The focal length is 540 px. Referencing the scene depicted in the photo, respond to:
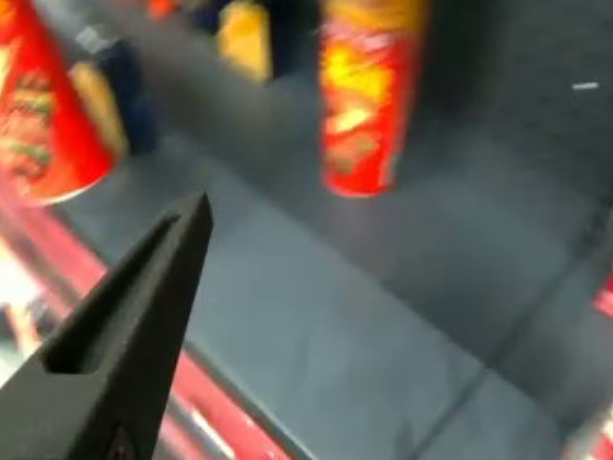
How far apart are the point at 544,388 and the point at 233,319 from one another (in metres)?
0.232

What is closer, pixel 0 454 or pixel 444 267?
pixel 0 454

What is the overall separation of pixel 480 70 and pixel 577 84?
0.273 ft

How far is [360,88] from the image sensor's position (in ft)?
1.329

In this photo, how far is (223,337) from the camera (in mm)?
400

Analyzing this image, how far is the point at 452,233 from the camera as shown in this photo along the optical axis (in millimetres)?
455

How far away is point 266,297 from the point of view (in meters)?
0.419

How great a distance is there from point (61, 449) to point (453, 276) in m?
0.387

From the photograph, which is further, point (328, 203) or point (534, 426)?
point (328, 203)

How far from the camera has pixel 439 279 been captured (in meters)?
0.425

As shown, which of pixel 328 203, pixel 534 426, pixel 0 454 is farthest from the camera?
pixel 328 203

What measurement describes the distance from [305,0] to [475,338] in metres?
0.379

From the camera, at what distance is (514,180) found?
0.461 metres

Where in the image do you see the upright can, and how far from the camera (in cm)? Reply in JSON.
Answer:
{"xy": [371, 65], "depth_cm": 38.6}

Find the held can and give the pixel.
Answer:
(9,81)

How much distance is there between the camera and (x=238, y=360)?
38.9cm

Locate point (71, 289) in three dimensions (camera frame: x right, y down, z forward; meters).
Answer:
(-0.201, 0.052, 0.497)

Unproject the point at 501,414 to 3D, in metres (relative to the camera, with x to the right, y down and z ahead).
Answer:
(0.134, 0.127, 0.356)

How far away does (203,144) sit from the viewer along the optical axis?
519 mm
